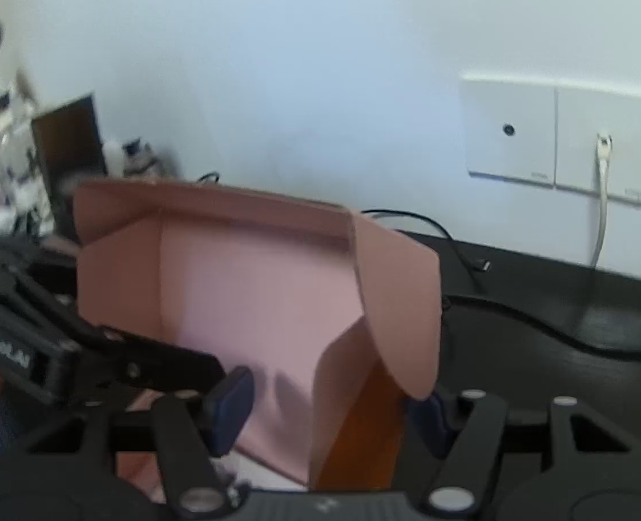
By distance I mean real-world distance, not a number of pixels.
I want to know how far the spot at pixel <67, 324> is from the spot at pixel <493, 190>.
It's about 360 mm.
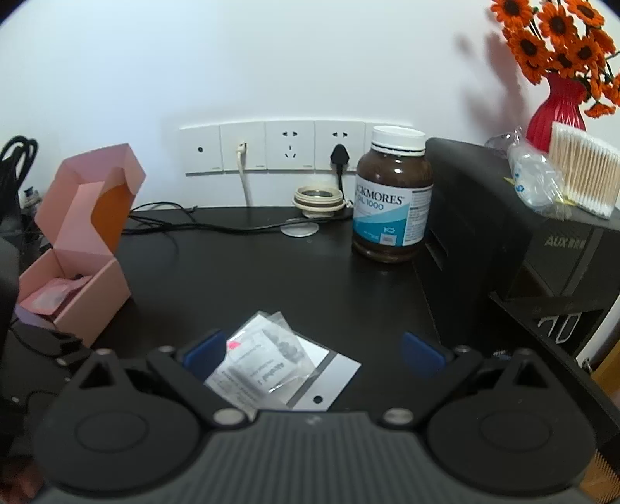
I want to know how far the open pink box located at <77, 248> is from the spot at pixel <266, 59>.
It's about 409 mm.
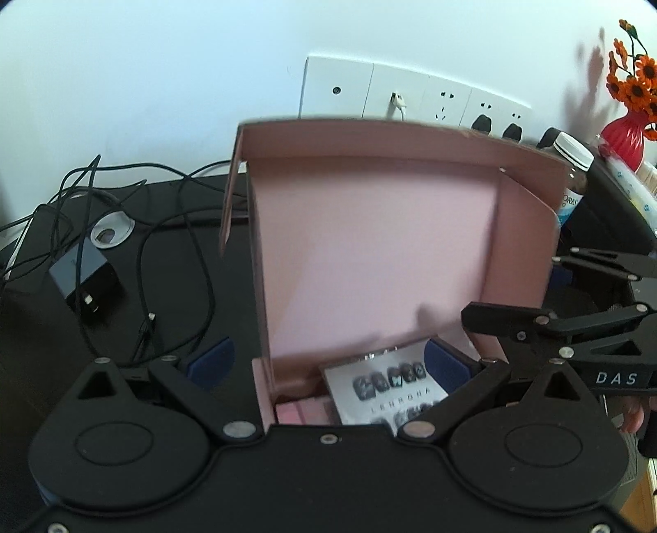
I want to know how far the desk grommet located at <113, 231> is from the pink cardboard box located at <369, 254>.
It's about 290 mm.
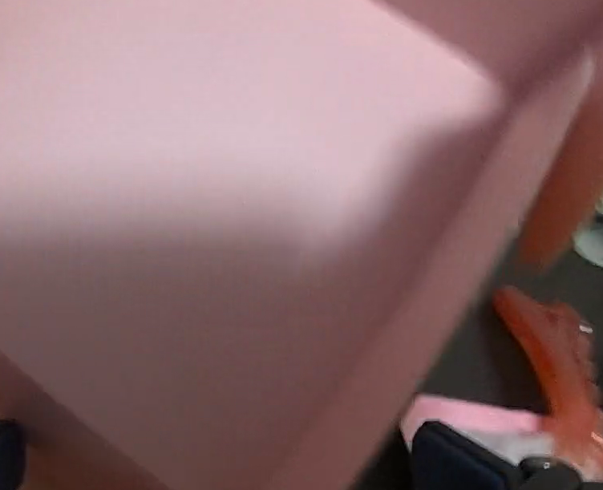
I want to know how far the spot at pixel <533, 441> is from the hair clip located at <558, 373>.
It's about 35 mm.
